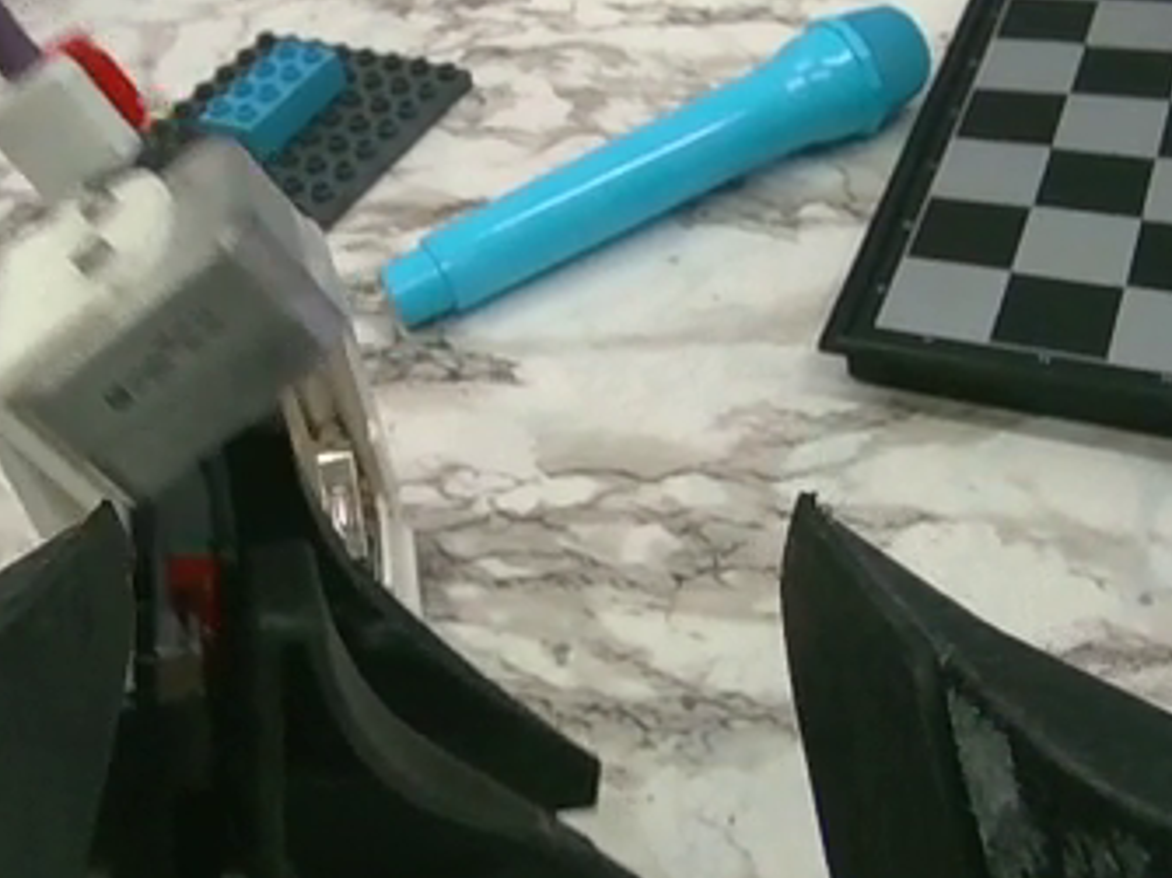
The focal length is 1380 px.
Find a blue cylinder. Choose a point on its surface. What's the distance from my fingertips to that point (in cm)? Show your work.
Where the fingertips would meet: pixel (453, 560), depth ≈ 14.9 cm
Blue cylinder: pixel (837, 82), depth ≈ 52.7 cm
Ahead = object depth - fingertip depth = 52.7 - 14.9 = 37.8 cm
Right of the fingertips ≈ 13.2 cm
Down from the fingertips ≈ -13.3 cm
Straight-line distance = sqrt(ahead^2 + right^2 + down^2) = sqrt(37.8^2 + 13.2^2 + (-13.3)^2) = 42.2 cm
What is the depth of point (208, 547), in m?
0.217
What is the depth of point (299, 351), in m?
0.183
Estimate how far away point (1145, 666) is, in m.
0.366
